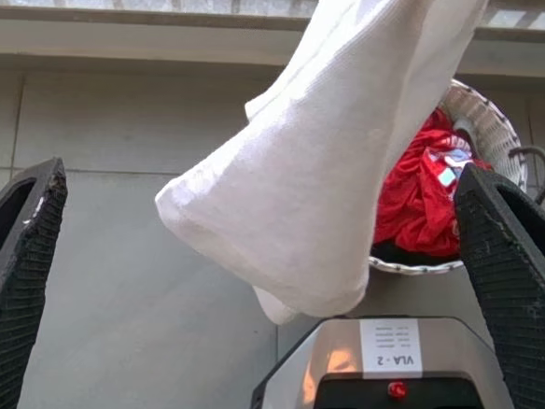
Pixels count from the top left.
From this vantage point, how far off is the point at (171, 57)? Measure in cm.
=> 128.3 cm.
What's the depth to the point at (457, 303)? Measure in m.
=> 1.306 m.
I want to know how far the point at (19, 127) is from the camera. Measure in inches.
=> 50.1 in.
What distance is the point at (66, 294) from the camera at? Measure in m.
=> 1.187 m.
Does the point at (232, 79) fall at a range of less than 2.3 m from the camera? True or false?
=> True.
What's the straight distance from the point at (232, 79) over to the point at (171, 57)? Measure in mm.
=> 163 mm.
